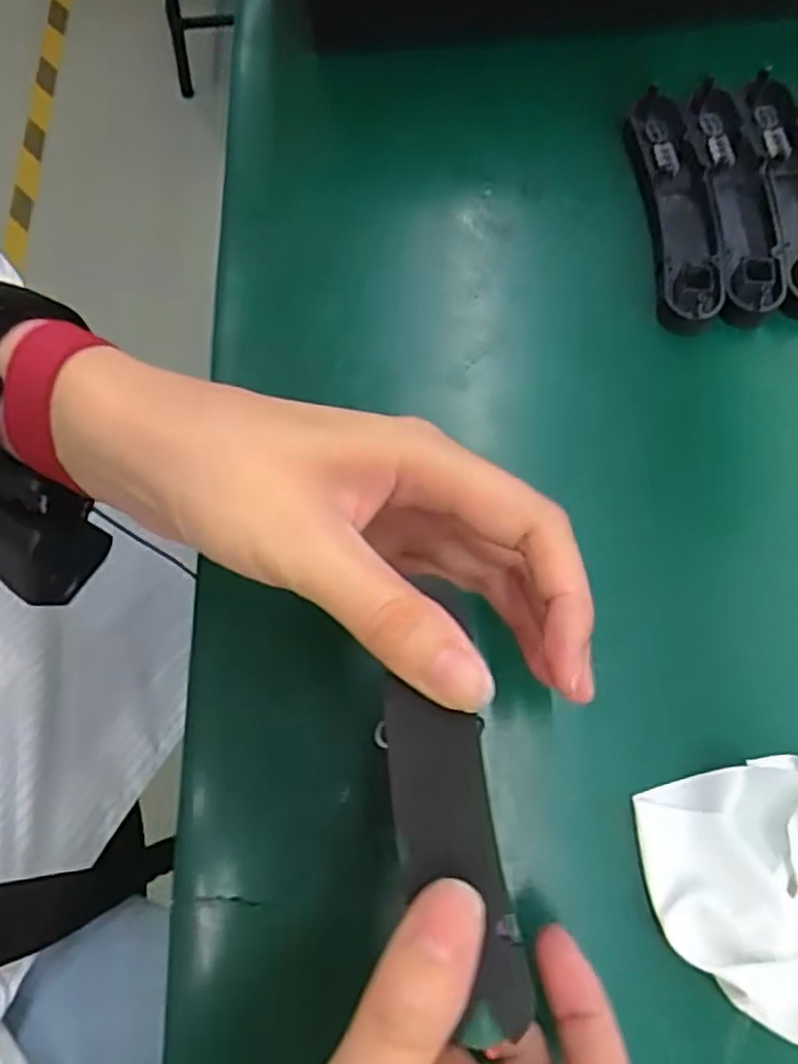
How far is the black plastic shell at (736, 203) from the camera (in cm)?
32.8
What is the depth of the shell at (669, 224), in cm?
33.1
